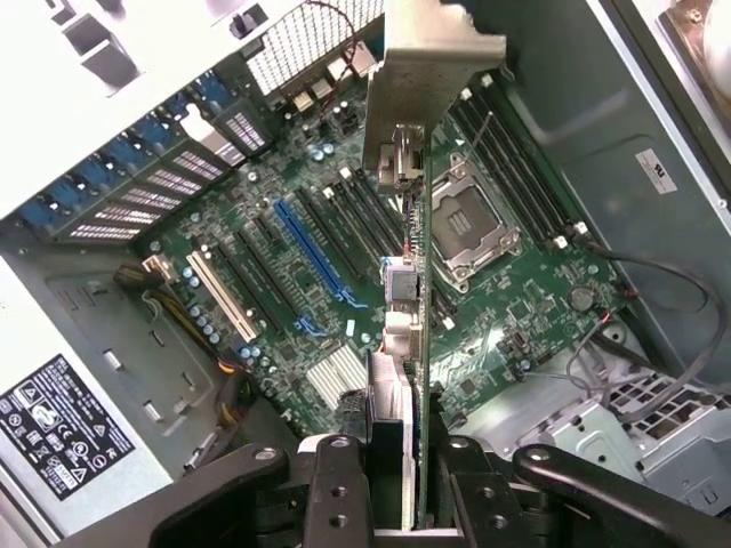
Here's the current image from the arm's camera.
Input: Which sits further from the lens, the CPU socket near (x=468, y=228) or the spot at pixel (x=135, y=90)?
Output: the CPU socket near (x=468, y=228)
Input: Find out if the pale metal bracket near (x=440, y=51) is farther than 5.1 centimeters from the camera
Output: yes
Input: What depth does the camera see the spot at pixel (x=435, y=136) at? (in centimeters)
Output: 37.3 centimeters
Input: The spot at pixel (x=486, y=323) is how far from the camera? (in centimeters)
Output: 38.7 centimeters
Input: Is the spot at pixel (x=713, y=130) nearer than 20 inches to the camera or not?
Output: yes
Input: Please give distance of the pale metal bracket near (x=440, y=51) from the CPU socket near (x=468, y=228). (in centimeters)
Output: 30.1 centimeters
